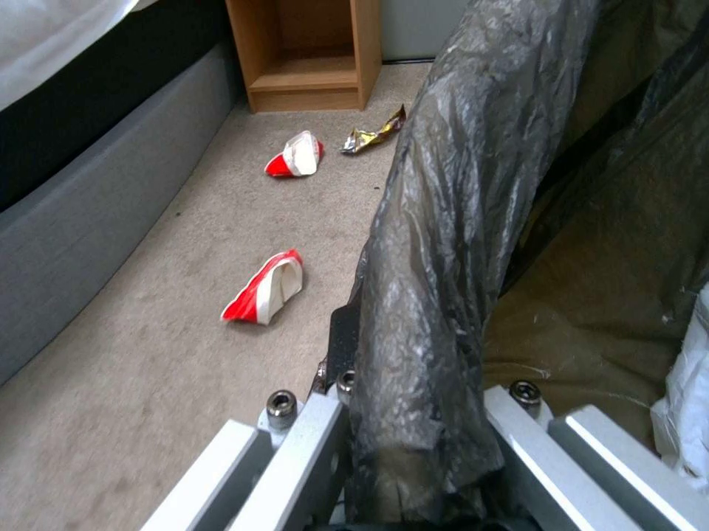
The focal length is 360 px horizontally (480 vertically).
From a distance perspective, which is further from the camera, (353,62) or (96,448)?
(353,62)

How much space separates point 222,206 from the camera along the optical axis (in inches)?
32.50

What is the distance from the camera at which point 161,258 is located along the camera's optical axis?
730mm

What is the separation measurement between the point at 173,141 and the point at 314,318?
0.483 metres

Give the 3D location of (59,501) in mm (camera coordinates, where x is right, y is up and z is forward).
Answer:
(-374, -220, 457)

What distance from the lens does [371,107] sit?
1074 mm

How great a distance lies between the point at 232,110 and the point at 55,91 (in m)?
0.581

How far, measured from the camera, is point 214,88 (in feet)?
3.177

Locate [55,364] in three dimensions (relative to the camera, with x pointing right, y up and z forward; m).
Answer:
(-0.484, -0.114, 0.584)

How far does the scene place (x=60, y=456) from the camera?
19.41 inches

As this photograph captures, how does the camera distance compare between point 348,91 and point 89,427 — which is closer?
point 89,427

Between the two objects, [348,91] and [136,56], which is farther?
[348,91]

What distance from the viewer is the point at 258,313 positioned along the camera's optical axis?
59.3cm

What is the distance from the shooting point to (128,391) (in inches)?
21.55

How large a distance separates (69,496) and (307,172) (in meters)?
0.631

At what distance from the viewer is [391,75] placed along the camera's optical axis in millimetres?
1199

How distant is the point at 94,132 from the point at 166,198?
0.184m
